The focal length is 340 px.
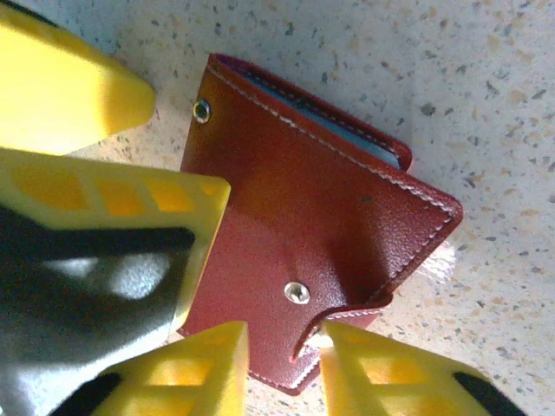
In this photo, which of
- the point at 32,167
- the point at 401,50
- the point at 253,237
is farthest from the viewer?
the point at 253,237

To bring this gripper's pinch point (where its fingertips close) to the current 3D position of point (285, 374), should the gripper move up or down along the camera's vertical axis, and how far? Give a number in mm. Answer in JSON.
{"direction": "down", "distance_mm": 31}

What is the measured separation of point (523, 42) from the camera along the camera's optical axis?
80mm

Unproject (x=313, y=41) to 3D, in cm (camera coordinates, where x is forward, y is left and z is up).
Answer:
(9.8, -1.0, 4.9)

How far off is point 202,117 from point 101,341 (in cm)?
6.7

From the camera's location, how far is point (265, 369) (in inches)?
5.45

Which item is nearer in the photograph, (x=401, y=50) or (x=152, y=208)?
(x=152, y=208)

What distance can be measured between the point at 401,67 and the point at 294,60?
3.1 cm

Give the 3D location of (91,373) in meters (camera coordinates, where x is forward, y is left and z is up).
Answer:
(0.071, 0.040, -0.034)

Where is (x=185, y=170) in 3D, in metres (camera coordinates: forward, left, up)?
(0.116, 0.032, 0.014)

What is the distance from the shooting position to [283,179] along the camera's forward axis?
100mm

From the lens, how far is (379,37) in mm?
91

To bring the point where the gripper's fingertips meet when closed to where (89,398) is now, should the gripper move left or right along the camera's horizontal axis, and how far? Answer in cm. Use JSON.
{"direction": "left", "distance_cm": 3.3}

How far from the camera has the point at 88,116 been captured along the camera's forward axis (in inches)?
4.54

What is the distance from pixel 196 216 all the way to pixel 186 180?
0.52 inches

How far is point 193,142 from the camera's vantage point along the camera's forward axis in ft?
0.36

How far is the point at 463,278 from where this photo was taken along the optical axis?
11.1 centimetres

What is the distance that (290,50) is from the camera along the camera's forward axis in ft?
0.33

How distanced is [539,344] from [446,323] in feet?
0.09

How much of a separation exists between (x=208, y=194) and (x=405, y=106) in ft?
0.20

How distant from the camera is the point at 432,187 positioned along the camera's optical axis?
0.289ft

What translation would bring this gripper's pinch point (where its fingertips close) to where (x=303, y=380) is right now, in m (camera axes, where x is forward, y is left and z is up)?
(0.041, -0.008, -0.033)

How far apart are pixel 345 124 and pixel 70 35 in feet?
0.31

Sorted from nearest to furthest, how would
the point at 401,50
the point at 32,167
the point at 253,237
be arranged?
the point at 32,167
the point at 401,50
the point at 253,237

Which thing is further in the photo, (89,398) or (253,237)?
(253,237)

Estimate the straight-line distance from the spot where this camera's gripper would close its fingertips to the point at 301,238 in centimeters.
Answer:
3.0

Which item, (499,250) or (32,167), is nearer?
(32,167)
